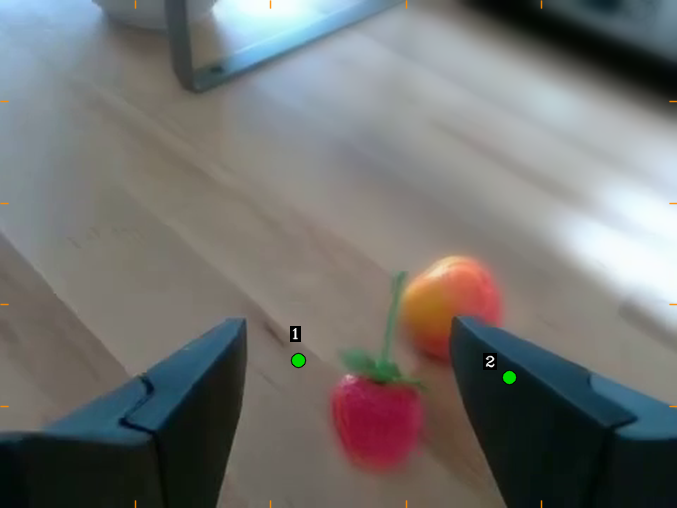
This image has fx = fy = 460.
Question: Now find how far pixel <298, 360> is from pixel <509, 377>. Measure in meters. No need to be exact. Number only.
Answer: 0.08

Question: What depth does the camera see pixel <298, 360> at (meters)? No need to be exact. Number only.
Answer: 0.14

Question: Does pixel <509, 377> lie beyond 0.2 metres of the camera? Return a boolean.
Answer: false

